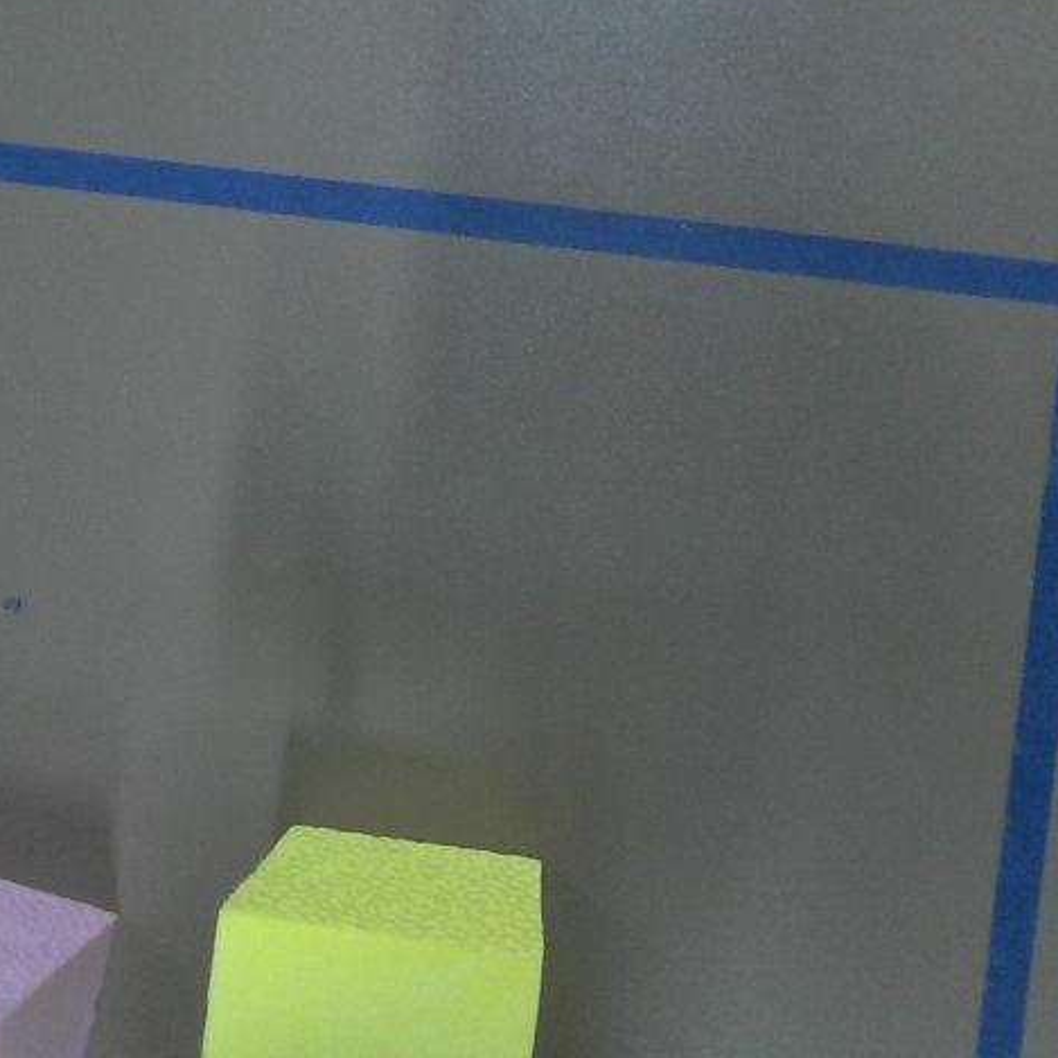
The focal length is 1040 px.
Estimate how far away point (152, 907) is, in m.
0.258
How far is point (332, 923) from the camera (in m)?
0.191
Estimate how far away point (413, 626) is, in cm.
25.5
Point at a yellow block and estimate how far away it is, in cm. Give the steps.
Position in the image: (382, 946)
Edge pixels: (215, 941), (544, 941)
Size in pixels = 544 - 215 = 329 px
Physical size: about 6.1 cm
Distance = focal length * physical size / size in pixels = 1040 * 6.1 / 329 = 19.3 cm
